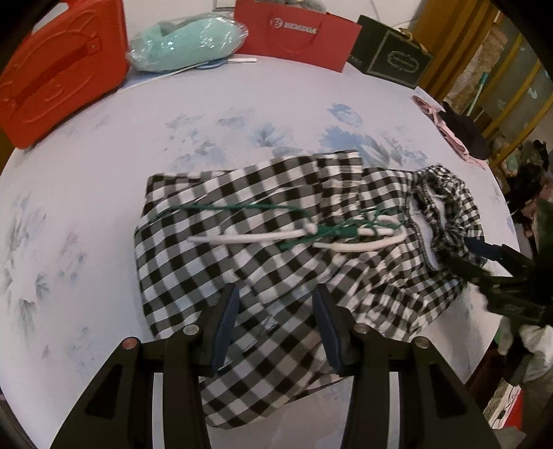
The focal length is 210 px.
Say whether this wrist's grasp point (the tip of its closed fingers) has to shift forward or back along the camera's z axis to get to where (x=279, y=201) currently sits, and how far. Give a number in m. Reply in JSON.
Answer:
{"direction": "forward", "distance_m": 0.033}

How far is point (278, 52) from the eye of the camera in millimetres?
361

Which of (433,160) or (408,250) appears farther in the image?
(433,160)

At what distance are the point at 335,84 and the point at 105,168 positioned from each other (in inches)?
17.64

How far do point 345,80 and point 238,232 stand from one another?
1.526 ft

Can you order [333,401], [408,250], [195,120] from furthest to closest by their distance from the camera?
[195,120]
[408,250]
[333,401]

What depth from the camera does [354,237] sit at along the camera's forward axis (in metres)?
0.17

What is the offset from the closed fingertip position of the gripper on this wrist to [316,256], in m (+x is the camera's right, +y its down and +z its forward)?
(0.032, -0.018, 0.024)

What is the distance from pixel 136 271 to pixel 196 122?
0.663ft

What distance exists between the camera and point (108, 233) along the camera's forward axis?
0.17m

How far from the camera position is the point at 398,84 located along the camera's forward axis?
1.567 feet

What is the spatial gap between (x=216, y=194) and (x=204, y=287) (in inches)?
2.79

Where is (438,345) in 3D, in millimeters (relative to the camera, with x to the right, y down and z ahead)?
(199, 135, 173)

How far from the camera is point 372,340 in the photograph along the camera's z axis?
6.8 cm

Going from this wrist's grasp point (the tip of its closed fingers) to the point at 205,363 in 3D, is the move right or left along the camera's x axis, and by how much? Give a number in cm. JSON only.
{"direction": "left", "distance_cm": 2.4}

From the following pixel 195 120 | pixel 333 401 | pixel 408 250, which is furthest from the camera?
pixel 195 120

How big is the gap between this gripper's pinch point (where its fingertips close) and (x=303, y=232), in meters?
0.05

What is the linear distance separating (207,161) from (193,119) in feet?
0.29

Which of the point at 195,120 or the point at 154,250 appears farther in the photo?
the point at 195,120

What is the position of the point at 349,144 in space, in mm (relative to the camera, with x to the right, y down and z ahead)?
(106, -124, 265)

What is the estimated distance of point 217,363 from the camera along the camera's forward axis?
68 millimetres

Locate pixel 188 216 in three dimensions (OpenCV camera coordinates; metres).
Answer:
(-0.064, -0.013, 0.153)

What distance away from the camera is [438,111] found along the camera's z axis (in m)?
0.40

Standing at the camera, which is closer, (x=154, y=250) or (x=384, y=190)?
(x=154, y=250)

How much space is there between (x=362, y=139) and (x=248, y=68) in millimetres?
268

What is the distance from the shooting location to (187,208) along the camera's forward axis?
0.15 metres

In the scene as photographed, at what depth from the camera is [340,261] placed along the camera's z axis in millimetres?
155
